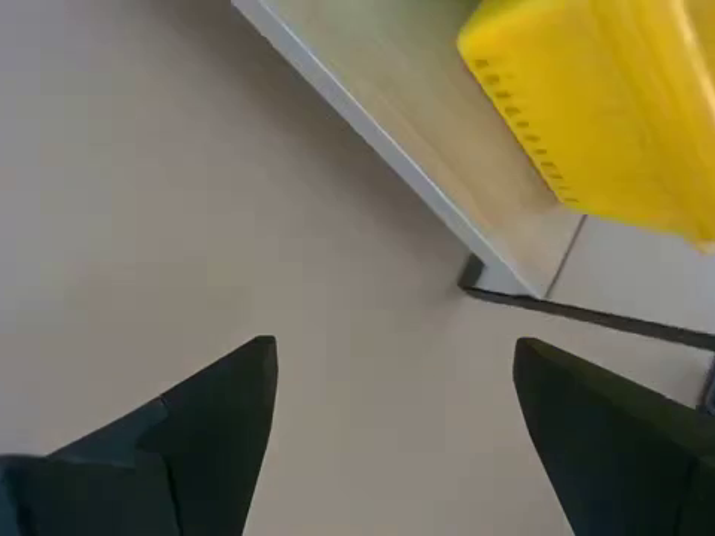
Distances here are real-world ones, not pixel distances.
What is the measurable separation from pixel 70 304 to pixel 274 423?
3.54 inches

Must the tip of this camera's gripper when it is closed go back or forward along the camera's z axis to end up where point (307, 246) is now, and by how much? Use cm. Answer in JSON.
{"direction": "forward", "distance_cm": 8.8}

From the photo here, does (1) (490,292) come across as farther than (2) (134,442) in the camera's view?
Yes

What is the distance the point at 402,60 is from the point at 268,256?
86 mm

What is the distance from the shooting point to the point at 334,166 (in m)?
0.201

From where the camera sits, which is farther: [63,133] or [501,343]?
[501,343]

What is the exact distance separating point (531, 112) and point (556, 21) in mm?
41

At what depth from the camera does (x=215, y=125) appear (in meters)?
0.172

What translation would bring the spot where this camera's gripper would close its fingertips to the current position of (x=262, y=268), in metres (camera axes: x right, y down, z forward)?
(-0.046, -0.020, 0.079)

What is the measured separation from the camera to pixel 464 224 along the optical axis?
7.23 inches

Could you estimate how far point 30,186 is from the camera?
0.472ft

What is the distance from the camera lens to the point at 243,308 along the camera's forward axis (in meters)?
0.185

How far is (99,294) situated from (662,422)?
0.157m

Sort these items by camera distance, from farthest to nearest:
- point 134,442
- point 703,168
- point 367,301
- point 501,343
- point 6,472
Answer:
1. point 501,343
2. point 367,301
3. point 703,168
4. point 134,442
5. point 6,472

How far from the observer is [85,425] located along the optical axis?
15.8cm

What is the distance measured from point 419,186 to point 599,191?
6.7 centimetres

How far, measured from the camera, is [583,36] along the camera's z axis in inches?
4.89

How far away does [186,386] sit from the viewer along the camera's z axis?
0.258 ft

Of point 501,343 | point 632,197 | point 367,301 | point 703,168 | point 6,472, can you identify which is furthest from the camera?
point 501,343

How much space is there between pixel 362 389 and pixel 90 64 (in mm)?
163

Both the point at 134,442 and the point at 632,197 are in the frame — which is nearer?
the point at 134,442

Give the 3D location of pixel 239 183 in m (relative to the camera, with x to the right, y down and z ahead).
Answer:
(-0.044, -0.031, 0.179)

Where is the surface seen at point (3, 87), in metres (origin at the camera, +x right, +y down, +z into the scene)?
(-0.102, -0.052, 0.138)

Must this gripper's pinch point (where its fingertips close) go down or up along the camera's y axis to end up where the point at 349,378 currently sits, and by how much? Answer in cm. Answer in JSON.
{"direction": "down", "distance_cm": 3.0}

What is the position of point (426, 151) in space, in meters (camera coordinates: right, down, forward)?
(0.024, -0.041, 0.169)

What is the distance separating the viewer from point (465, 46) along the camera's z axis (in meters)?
0.158

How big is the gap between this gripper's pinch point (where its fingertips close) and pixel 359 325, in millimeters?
107
